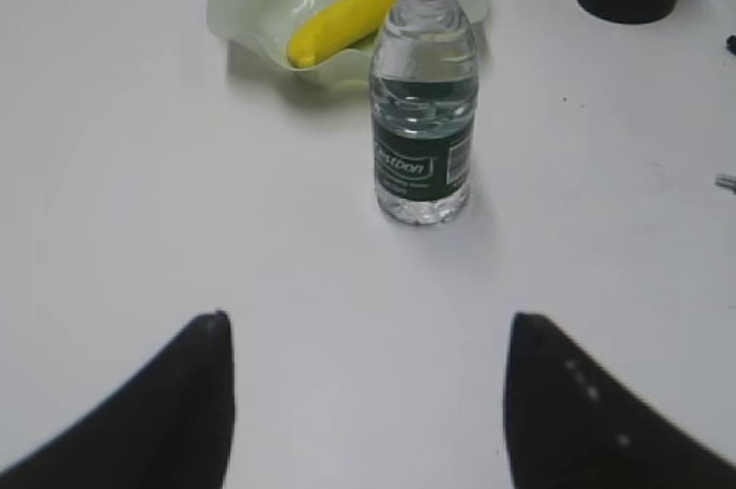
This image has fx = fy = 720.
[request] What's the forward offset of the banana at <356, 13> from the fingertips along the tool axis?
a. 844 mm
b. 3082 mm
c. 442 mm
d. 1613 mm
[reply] c
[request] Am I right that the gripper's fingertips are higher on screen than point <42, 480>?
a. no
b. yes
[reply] b
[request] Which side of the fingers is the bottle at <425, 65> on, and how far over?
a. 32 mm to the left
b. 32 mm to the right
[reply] b
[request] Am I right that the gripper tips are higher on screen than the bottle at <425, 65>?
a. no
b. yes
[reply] a
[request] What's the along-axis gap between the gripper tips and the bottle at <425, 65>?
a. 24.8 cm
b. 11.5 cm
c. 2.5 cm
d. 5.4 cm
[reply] a
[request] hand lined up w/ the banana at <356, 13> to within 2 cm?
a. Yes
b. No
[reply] a
